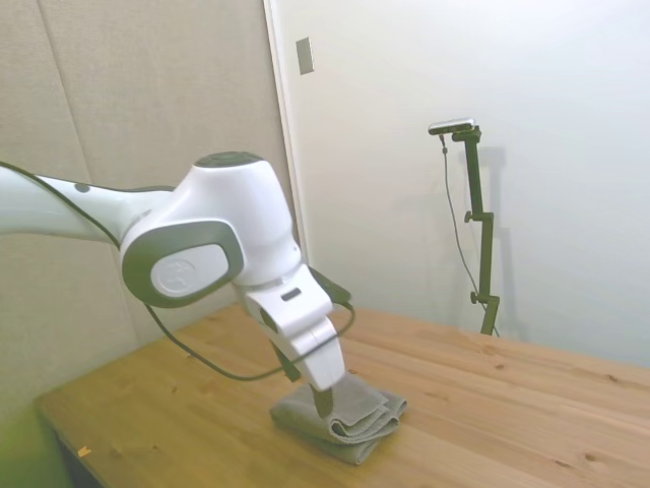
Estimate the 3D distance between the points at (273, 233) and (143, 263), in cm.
12.7
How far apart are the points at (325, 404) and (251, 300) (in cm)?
19.4
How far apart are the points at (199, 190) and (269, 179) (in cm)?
7.0
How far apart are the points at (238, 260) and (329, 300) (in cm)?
10.7
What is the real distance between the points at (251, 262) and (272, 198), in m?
0.07
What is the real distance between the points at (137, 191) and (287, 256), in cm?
19.6
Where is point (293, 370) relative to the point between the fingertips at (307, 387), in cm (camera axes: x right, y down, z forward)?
-2.3, -1.6, 2.9
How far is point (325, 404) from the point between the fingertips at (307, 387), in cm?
4.9
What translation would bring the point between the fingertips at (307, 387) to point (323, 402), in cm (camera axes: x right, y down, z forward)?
2.4, 0.2, -4.6
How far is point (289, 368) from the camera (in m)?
0.60
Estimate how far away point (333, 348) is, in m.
0.44
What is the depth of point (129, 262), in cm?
36.5
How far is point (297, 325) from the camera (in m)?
0.41
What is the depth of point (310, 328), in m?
0.42
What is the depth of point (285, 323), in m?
0.41
